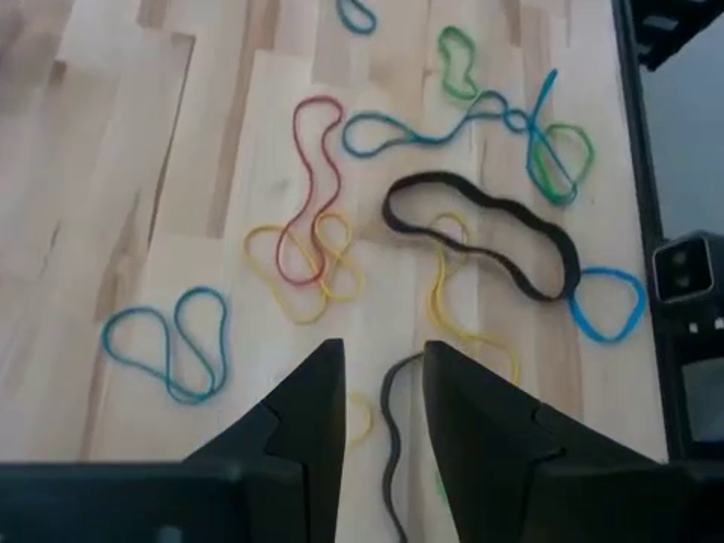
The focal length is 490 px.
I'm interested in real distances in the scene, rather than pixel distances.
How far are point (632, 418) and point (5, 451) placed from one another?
15.29 inches

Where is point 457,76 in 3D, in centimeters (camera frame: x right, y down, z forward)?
(7.7, -15.8, 39.9)

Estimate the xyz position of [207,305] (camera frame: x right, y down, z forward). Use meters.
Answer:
(-0.096, 0.021, 0.298)

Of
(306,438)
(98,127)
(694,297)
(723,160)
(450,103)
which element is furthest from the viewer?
(723,160)

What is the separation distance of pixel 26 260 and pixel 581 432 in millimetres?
315

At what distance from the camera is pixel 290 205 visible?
0.331 m

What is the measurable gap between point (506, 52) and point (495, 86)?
0.131ft

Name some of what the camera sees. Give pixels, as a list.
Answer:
- thin black band (394,444)

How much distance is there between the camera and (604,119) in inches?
16.56

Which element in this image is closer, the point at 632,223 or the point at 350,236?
the point at 350,236

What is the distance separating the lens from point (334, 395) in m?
0.079

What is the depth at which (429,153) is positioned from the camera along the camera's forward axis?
37.0 centimetres

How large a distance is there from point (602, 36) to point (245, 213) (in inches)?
14.46

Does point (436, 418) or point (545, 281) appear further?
point (545, 281)

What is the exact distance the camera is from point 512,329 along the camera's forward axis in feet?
1.120

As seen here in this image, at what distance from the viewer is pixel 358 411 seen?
0.984 feet

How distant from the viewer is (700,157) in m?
1.597

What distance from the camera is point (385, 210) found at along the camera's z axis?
1.125 feet
